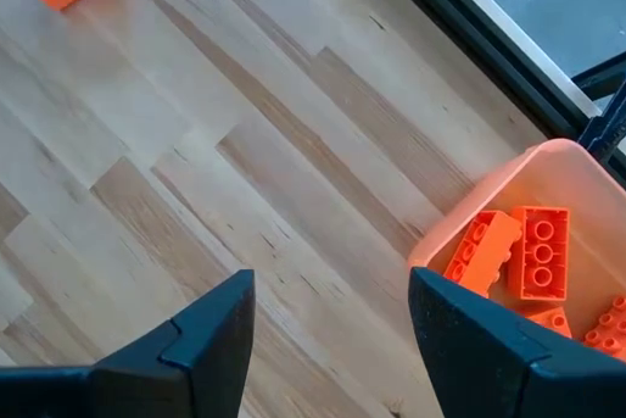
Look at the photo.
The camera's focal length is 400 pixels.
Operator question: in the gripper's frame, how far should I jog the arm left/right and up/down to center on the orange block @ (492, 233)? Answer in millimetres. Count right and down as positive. +119, +49
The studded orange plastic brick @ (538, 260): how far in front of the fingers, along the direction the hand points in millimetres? 153
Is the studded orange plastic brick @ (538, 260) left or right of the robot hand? right
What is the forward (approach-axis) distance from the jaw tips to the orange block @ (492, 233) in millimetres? 150
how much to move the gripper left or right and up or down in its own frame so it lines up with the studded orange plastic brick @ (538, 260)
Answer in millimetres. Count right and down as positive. +158, +71
